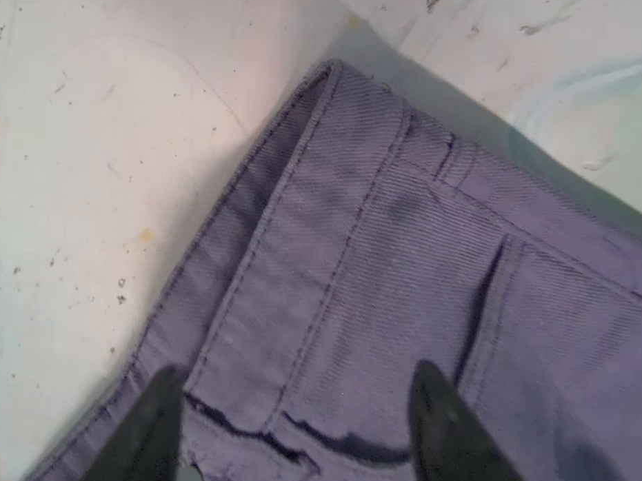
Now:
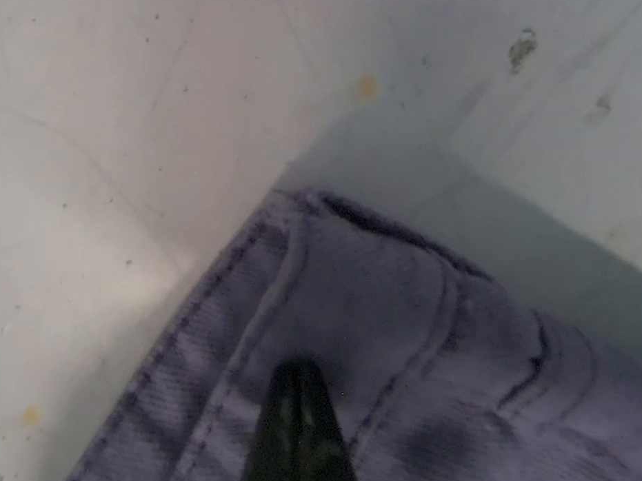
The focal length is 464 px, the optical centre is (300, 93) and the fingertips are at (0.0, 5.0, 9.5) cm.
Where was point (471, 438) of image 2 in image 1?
[420, 201]
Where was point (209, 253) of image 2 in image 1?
[265, 120]
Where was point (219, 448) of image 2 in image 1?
[281, 220]
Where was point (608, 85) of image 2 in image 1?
[476, 19]
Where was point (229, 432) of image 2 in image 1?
[287, 210]
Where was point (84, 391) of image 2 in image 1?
[183, 215]
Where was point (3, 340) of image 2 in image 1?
[130, 184]
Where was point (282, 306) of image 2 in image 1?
[320, 122]
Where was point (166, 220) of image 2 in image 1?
[238, 101]
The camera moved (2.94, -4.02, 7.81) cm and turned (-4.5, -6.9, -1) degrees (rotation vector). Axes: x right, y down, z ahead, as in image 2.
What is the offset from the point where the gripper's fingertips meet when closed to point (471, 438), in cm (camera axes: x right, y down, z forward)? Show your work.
In image 1: (420, 201)
Lens distortion: small
With the camera's turn undone = (420, 201) rotated by (4.5, 6.9, 1) degrees = (478, 169)
Parallax in y = 169 - 438 = -269 px
Pixels from centre = 169 - 93 = 76 px
Depth = (focal length × move down - pixels from centre × move ahead) / parallax = (464 × (-4.02) - 76 × 7.81) / (-269) = (-1865.28 - 593.56) / (-269) = -2458.84 / (-269) = 9.1 cm
Right of the camera ≈ 3.4 cm
Down from the camera ≈ 6.4 cm
Offset = (right, down, depth) - fingertips = (3.4, 6.4, 9.1) - (0.0, 5.0, 9.5) = (3.4, 1.4, -0.4) cm
If I closed now, would that point be between the fingertips? maybe
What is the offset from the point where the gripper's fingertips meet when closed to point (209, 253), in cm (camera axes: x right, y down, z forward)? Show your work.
In image 1: (265, 120)
Lens distortion: small
With the camera's turn undone = (265, 120) rotated by (4.5, 6.9, 1) degrees = (321, 83)
Parallax in y = 83 - 253 = -170 px
Pixels from centre = 83 - 93 = -10 px
Depth = (focal length × move down - pixels from centre × move ahead) / parallax = (464 × (-4.02) - (-10) × 7.81) / (-170) = (-1865.28 - (-78.1)) / (-170) = -1787.18 / (-170) = 10.5 cm
Right of the camera ≈ -2.0 cm
Down from the camera ≈ 3.4 cm
Offset = (right, down, depth) - fingertips = (-2.0, 3.4, 10.5) - (0.0, 5.0, 9.5) = (-2.0, -1.6, 1.0) cm
If I closed now, would that point be between the fingertips? no
